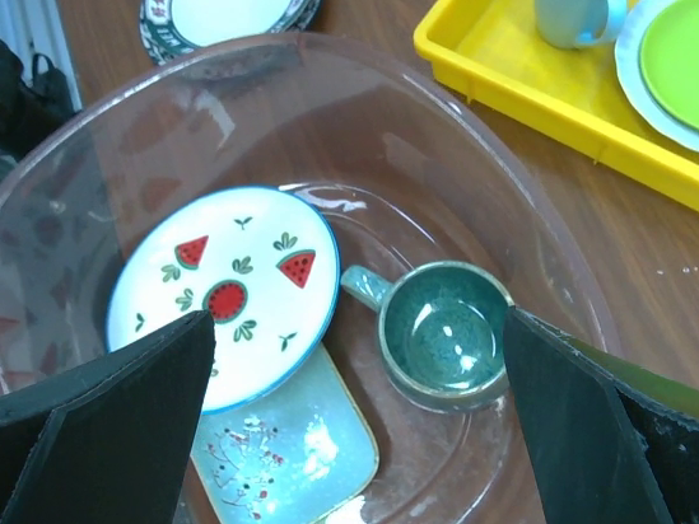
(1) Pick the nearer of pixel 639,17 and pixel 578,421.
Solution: When pixel 639,17 and pixel 578,421 are compared by distance to the camera, the closer is pixel 578,421.
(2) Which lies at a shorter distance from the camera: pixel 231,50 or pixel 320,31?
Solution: Between pixel 231,50 and pixel 320,31, the lens is nearest to pixel 231,50.
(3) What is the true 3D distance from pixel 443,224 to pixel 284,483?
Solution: A straight line from pixel 443,224 to pixel 284,483 would be 25 centimeters long.
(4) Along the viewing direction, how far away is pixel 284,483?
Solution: In camera coordinates, pixel 284,483 has a depth of 39 centimeters.
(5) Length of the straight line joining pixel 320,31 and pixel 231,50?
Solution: The Euclidean distance from pixel 320,31 to pixel 231,50 measures 22 centimeters.
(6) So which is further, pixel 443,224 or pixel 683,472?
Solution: For pixel 443,224 versus pixel 683,472, the deeper object is pixel 443,224.
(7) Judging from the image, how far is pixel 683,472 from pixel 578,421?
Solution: Pixel 683,472 and pixel 578,421 are 3 centimeters apart.
